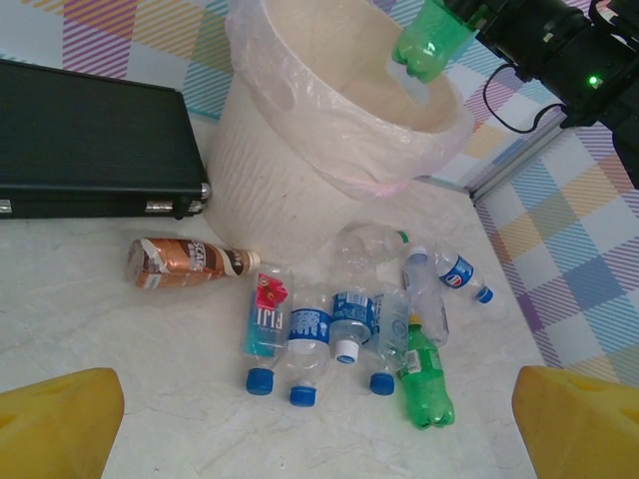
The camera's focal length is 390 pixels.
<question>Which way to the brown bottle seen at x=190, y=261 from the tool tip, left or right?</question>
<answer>From what I can see, left.</answer>
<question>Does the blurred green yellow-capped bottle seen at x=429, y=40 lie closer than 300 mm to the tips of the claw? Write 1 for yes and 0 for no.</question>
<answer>0</answer>
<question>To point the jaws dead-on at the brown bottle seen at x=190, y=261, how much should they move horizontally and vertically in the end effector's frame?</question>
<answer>To line the gripper up with the brown bottle seen at x=190, y=261 in its own frame, it should move 145 mm to the left and 152 mm down.</answer>
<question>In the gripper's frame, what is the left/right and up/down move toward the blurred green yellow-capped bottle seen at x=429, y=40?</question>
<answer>It's 118 mm to the right and 82 mm up.</answer>
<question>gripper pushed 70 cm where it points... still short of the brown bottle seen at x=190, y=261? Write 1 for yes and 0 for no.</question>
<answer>0</answer>
